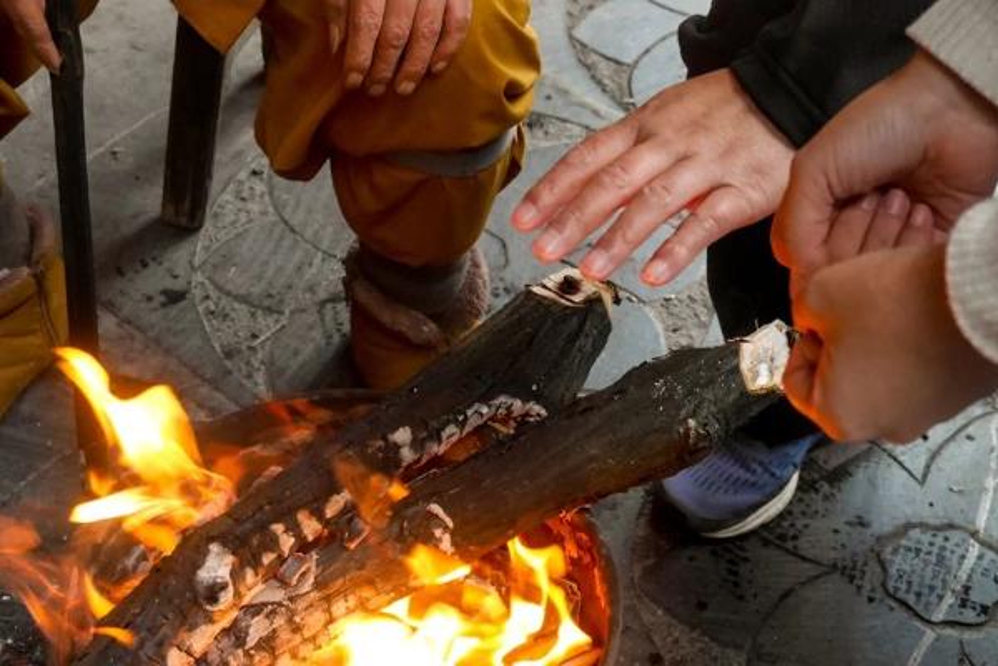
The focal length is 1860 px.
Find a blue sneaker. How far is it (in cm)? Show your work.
Position in the image: (737, 487)
Opposite edges: (676, 508), (822, 438)
Apparent size = sqrt((822 - 676)**2 + (508 - 438)**2) = 162 px
True size ~ 16.1 cm
Depth = focal length * true size / apparent size = 1860 * 16.1 / 162 = 184.9 cm
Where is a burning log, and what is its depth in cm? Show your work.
Position in the image: (524, 488)
Opposite edges: (200, 663), (784, 348)
Apparent size = sqrt((784 - 200)**2 + (663 - 348)**2) = 664 px
True size ~ 51.3 cm
Depth = focal length * true size / apparent size = 1860 * 51.3 / 664 = 143.7 cm
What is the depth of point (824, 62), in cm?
159.3
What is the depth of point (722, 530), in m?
1.858
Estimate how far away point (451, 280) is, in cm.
189.5
